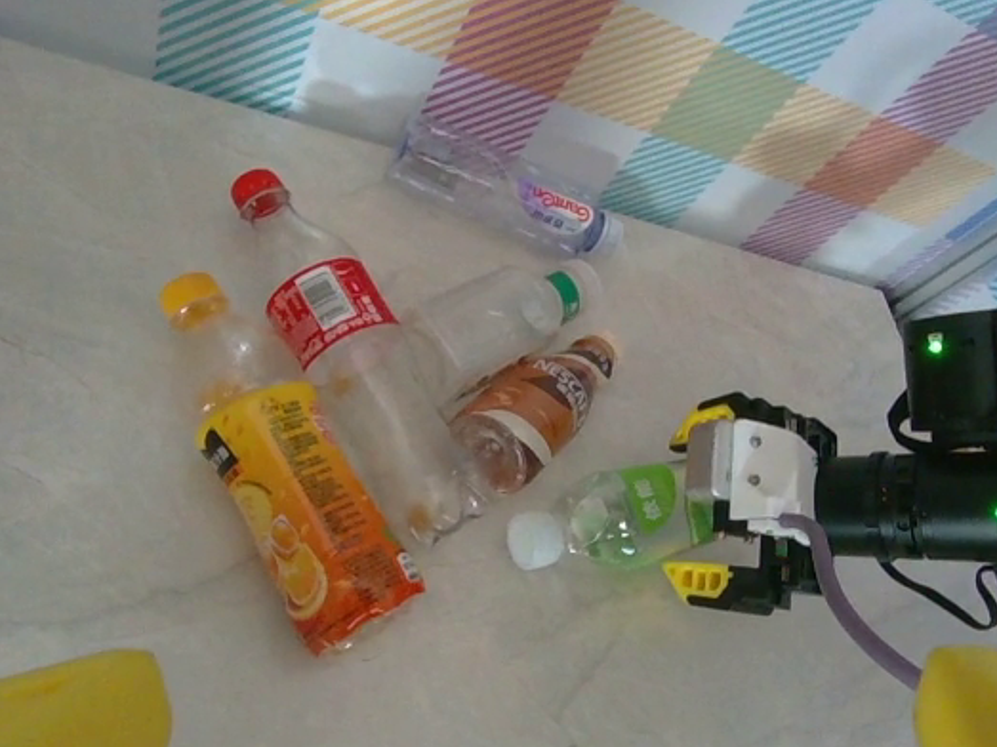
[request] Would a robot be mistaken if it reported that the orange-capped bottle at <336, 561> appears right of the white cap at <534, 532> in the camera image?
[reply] yes
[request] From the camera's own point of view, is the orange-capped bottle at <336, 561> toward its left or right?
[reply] left
